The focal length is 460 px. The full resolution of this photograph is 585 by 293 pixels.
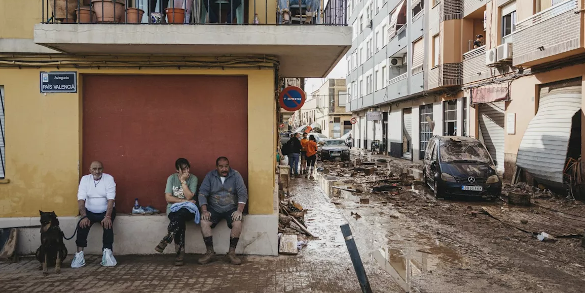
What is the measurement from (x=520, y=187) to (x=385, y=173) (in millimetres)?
7050

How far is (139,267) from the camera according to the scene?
260 inches

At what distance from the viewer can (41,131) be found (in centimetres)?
739

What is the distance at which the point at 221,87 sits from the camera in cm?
757

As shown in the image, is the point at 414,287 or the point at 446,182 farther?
the point at 446,182

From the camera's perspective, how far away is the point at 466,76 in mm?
21776

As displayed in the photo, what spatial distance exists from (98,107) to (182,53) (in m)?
1.66

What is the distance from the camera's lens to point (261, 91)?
7386mm

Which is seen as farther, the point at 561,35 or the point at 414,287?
the point at 561,35

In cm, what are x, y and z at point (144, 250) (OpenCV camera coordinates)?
(-235, 165, 728)

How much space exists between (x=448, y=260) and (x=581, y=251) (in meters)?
2.53

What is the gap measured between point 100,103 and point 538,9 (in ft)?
46.4

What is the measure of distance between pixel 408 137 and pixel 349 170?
11.2 m

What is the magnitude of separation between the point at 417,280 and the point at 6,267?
19.3 ft

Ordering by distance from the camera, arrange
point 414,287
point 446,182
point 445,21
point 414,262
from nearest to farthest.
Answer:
point 414,287
point 414,262
point 446,182
point 445,21

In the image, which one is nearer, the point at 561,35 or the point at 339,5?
the point at 339,5

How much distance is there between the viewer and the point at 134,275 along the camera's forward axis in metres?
6.16

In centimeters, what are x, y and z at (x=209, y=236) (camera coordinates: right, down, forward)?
(-124, 135, 683)

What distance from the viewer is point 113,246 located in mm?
7255

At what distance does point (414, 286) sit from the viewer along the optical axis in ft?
19.9

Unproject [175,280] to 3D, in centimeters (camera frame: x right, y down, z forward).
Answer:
(-152, 175, 597)

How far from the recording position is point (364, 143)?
46.8 metres

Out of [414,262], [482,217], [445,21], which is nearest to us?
[414,262]
